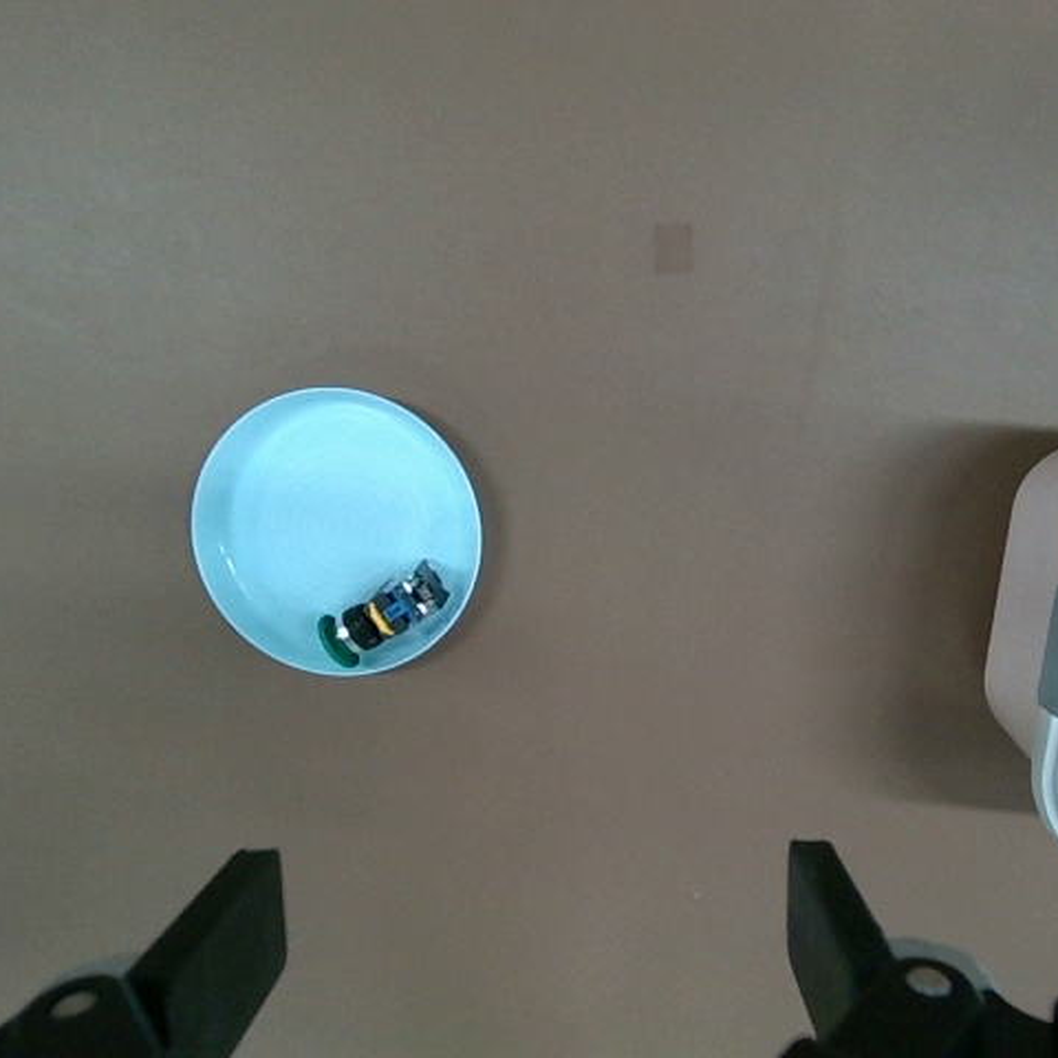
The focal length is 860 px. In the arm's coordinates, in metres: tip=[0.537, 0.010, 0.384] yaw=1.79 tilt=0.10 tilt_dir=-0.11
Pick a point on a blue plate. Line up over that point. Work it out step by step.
Blue plate: pixel (331, 490)
Spot straight below the gripper: (599, 522)
Gap right in the image ≈ -0.171 m
Gap up in the image ≈ 0.024 m
Image right, in the arm's axes = (cos(yaw), sin(yaw)) = (cos(1.79), sin(1.79)) = (-0.217, 0.976)
Image up, in the arm's axes = (-sin(yaw), cos(yaw)) = (-0.976, -0.217)
Move = gap right · image right + gap up · image up = -0.171 · (-0.217, 0.976) + 0.024 · (-0.976, -0.217) = (0.014, -0.172) m
New position = tip + move = (0.537, 0.010) + (0.014, -0.172) = (0.551, -0.162) m
Length of the move = √(0.014² + (-0.172)²) = 0.173 m
Already lined up (within 0.02 m)? 0.173 ≥ 0.02, so no
